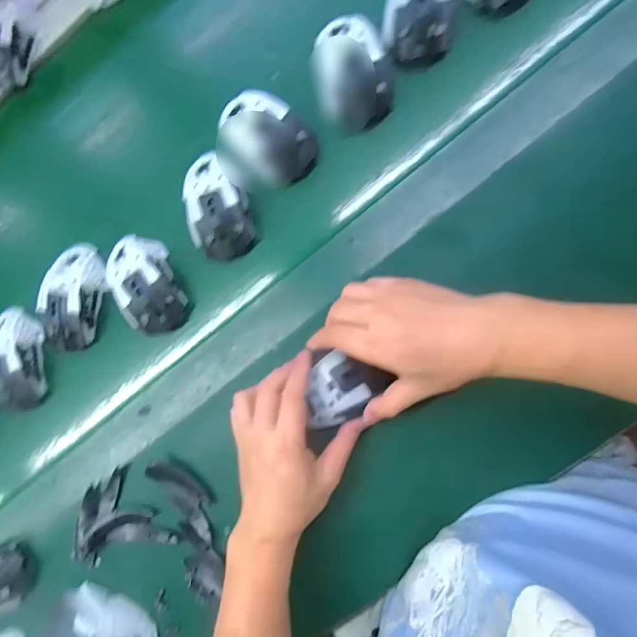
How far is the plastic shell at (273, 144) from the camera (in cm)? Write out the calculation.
Edges: (226, 104), (305, 176)
True size: about 11.0 cm
Size in the image = sqrt((305 - 226)^2 + (176 - 104)^2) = 107 px
Focal length: about 420 px
Distance from the camera = focal length * true size / size in the image = 420 * 11.0 / 107 = 43.2 cm
